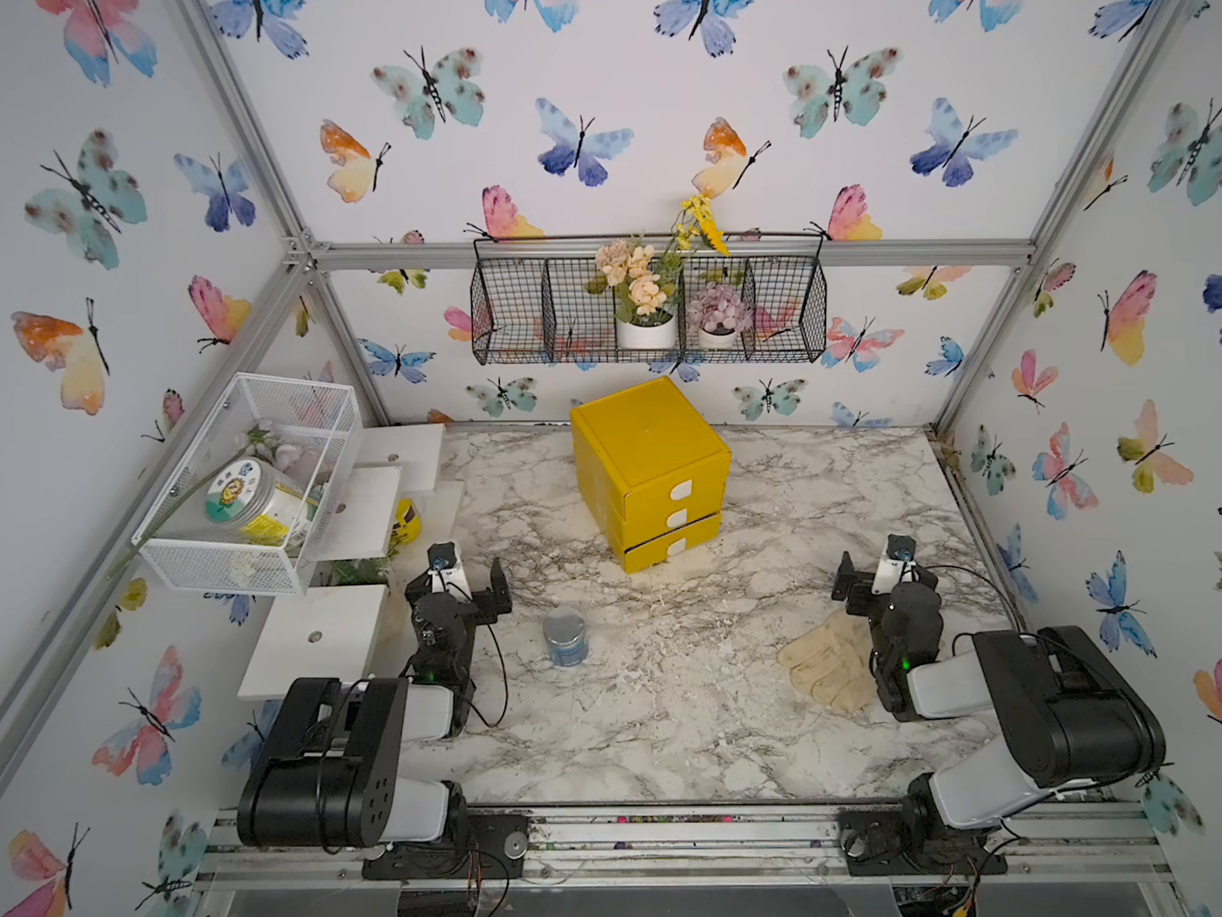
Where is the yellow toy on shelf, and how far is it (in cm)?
(407, 518), 99.4 cm
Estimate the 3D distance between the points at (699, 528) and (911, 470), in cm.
48.8
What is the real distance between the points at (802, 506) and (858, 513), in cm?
10.3
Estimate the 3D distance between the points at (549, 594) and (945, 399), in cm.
89.5
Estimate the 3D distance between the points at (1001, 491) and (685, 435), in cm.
63.5
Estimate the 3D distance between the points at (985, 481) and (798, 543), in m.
0.408
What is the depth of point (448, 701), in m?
0.660
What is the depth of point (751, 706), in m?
0.874
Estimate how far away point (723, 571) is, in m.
1.022
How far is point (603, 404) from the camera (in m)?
0.968
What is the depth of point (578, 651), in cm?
87.5
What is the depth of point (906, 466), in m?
1.178
